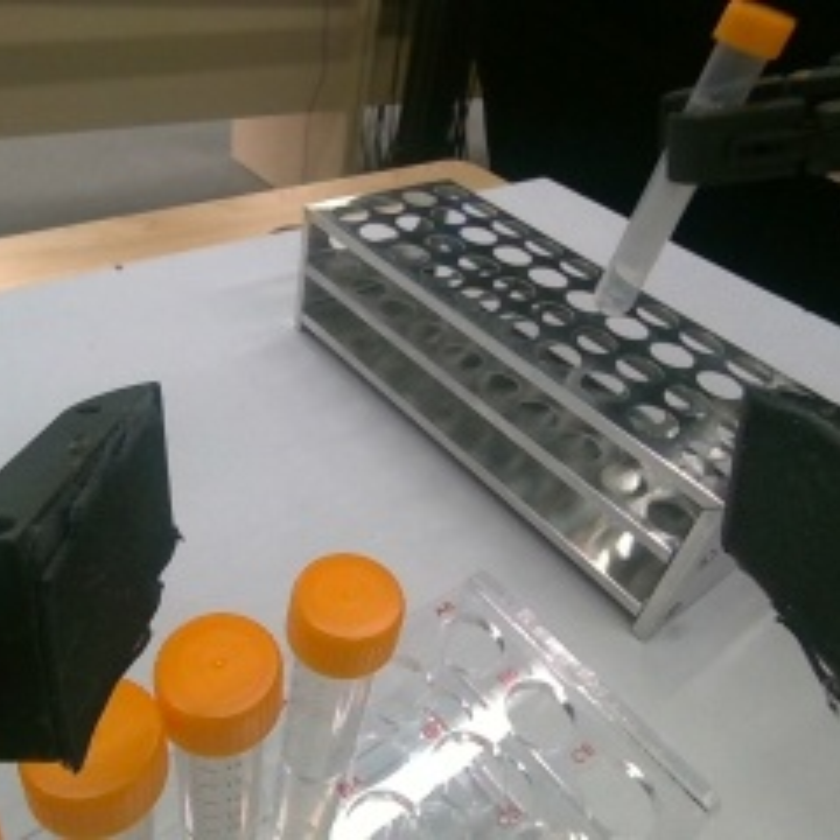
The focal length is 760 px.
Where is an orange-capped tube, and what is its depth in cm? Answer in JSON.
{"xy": [218, 663], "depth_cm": 12.2}
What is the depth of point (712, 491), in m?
0.25
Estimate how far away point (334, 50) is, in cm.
171.5
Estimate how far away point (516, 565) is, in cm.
31.1
